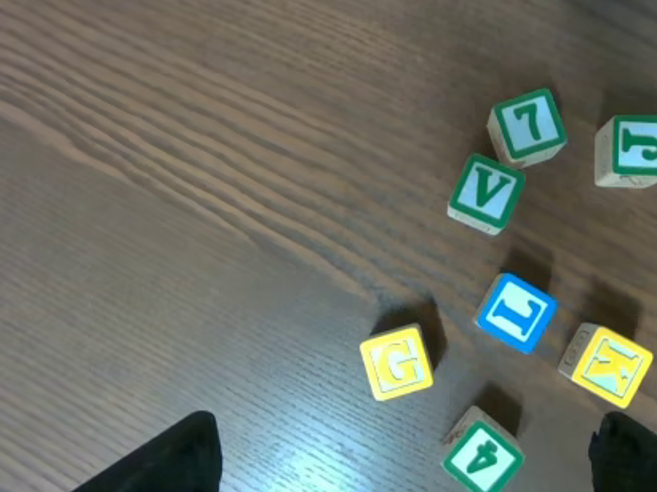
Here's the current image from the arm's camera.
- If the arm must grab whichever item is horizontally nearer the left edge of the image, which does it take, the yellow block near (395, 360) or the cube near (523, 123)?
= the yellow block
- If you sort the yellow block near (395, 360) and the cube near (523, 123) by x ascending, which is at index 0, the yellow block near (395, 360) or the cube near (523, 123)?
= the yellow block
